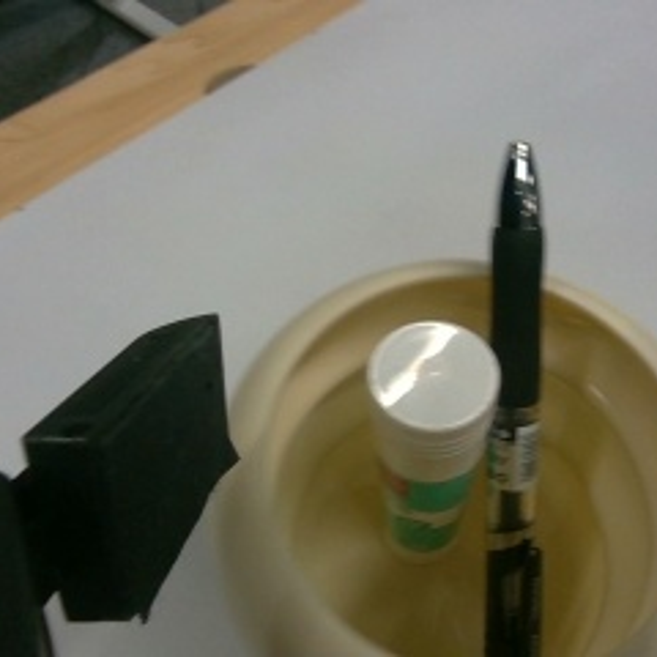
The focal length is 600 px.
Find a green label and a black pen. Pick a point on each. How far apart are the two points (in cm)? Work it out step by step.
Green label: pixel (436, 494), depth ≈ 13.2 cm
Black pen: pixel (516, 357), depth ≈ 12.4 cm
Offset across the image ≈ 3.5 cm
Depth offset = 13.2 - 12.4 = 0.8 cm
Distance = √(offset across the image² + depth offset²) = √(3.5² + 0.8²) = 3.6 cm
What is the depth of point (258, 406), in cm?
11.5
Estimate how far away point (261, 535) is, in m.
0.100
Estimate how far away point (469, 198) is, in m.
0.289
